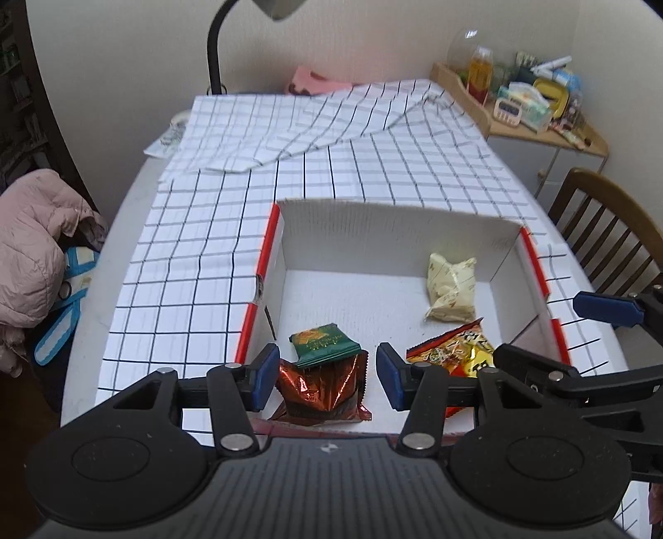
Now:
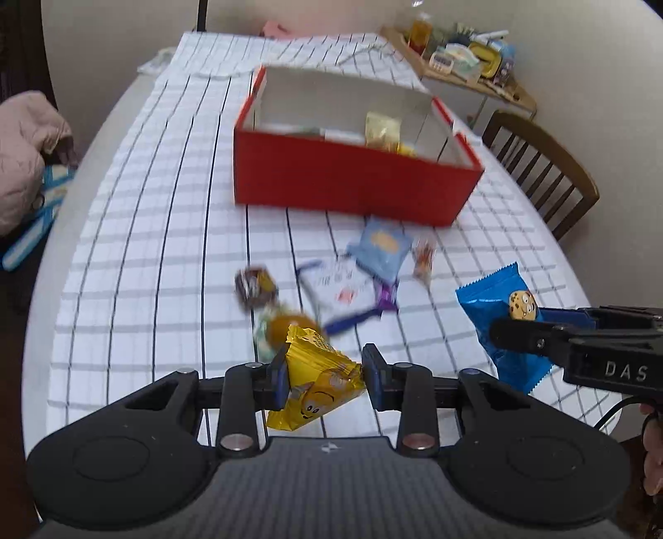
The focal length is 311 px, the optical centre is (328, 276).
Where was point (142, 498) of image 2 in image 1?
on the gripper
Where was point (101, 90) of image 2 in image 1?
[122, 156]
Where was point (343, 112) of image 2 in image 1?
[397, 256]
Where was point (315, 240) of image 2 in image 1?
hidden
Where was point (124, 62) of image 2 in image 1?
[141, 126]
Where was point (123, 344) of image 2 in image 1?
out of view
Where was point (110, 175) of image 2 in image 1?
[110, 354]
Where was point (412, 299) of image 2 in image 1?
out of view
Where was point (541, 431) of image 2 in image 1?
on the gripper
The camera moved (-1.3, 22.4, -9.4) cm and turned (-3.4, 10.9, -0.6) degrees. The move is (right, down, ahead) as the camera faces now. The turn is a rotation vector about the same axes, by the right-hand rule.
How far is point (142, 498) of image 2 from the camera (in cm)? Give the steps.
Same point in image 1: it moves with the camera, so can't triangulate
Depth ≈ 3.7 cm
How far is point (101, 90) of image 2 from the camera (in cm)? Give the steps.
Same point in image 1: (122, 156)
Lens distortion: too large to triangulate
Depth ≈ 76.3 cm
